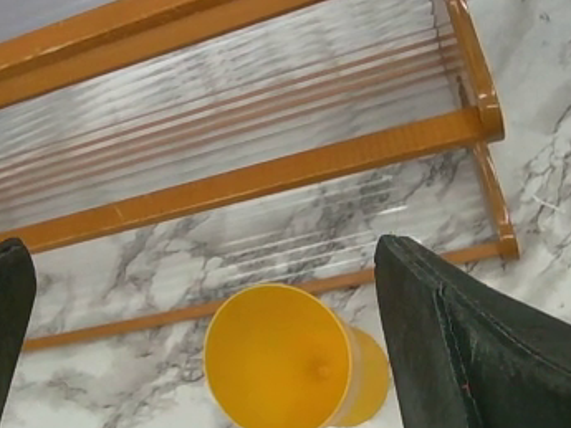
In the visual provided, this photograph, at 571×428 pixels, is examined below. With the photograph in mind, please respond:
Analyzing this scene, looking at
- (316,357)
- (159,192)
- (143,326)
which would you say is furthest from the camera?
(143,326)

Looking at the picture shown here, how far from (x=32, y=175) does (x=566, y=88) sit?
0.50 meters

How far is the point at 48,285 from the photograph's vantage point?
60.7 cm

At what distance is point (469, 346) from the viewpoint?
9.8 cm

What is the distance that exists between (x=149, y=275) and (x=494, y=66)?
13.53 inches

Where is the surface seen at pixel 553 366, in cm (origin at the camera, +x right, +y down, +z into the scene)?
(3.1, 1.8, 8.0)

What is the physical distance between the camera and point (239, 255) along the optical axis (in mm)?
559

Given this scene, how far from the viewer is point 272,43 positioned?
1.997 ft

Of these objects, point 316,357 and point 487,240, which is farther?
point 487,240

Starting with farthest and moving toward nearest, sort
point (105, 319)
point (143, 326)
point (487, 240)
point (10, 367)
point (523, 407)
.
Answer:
point (105, 319) → point (143, 326) → point (487, 240) → point (10, 367) → point (523, 407)

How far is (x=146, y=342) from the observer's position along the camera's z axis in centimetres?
56.1

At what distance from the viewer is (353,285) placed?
51.5 centimetres

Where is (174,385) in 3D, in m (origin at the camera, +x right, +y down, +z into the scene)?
(-0.093, 0.143, 0.544)

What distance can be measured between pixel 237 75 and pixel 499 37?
0.766 ft

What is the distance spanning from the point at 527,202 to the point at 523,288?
0.214 ft

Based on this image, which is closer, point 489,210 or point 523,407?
point 523,407

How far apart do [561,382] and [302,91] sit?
1.738ft

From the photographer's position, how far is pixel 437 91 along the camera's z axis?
0.54m

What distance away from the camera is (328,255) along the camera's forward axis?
1.760 feet

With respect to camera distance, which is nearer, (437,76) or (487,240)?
(487,240)

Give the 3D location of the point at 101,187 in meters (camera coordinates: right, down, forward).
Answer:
(-0.175, -0.025, 0.607)

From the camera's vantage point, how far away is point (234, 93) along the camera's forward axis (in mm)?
607

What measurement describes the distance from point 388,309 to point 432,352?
31mm
